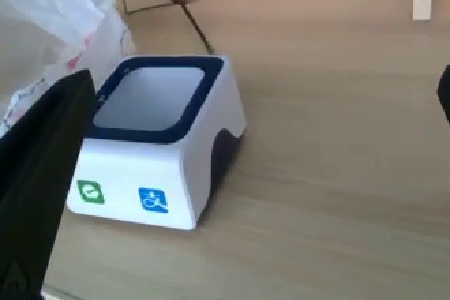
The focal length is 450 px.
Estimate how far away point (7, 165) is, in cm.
8.6
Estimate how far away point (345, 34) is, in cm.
49.6
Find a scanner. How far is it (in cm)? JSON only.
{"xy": [160, 141], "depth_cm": 26.5}
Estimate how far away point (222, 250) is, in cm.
27.0
